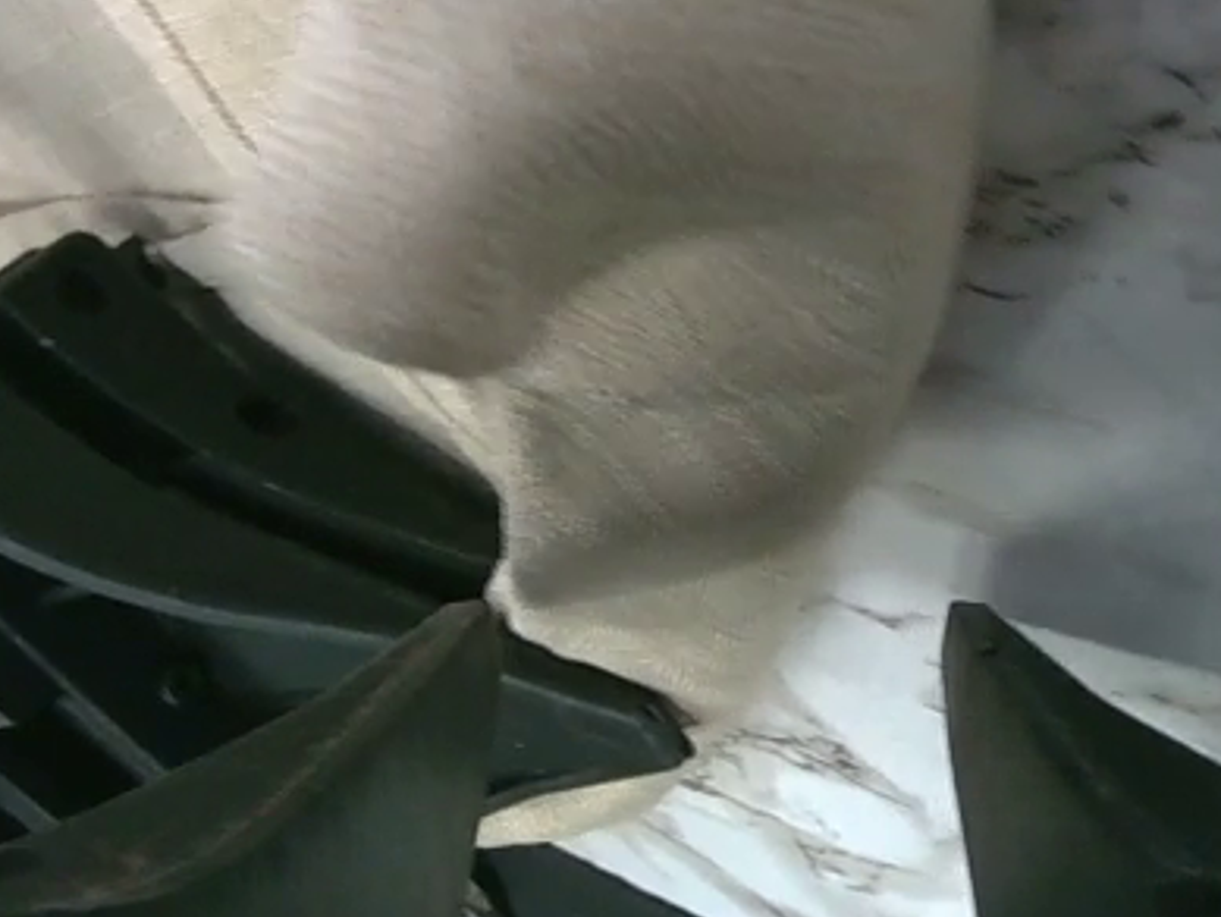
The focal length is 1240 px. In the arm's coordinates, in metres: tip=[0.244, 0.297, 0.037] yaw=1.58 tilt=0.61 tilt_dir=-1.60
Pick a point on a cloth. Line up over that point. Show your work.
Cloth: pixel (252, 32)
Spot straight below the gripper: (763, 579)
Offset right in the picture ≈ -0.076 m
Offset up in the picture ≈ 0.050 m
Picture right, in the arm's axes = (cos(yaw), sin(yaw)) = (cos(1.58), sin(1.58)) = (-0.009, 1.000)
Picture up, in the arm's axes = (-sin(yaw), cos(yaw)) = (-1.000, -0.009)
Move = offset right · picture right + offset up · picture up = -0.076 · (-0.009, 1.000) + 0.050 · (-1.000, -0.009) = (-0.049, -0.076) m
Target = tip + move = (0.244, 0.297) + (-0.049, -0.076) = (0.195, 0.221) m
Length of the move = √((-0.049)² + (-0.076)²) = 0.090 m
Lined up already (within 0.02 m)? 0.090 ≥ 0.02, so no
